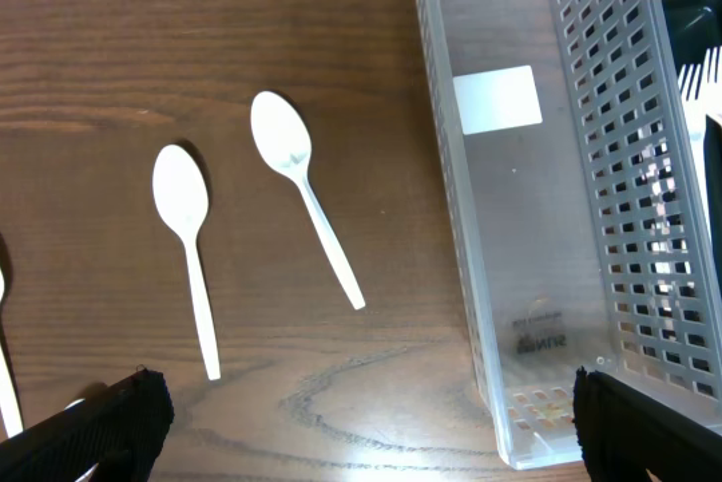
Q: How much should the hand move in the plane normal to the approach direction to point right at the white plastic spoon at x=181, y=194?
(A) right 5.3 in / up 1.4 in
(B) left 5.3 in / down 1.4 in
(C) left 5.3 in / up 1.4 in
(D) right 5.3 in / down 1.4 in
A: (B)
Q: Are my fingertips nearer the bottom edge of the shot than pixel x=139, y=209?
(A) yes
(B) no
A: (A)
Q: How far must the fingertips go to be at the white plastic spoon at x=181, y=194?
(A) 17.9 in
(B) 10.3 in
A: (B)
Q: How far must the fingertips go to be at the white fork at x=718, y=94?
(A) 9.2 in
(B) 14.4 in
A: (B)
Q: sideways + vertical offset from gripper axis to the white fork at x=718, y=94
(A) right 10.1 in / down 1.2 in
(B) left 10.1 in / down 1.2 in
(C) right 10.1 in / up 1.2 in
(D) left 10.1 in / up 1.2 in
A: (C)
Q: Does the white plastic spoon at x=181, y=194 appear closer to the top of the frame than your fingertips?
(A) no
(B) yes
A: (B)
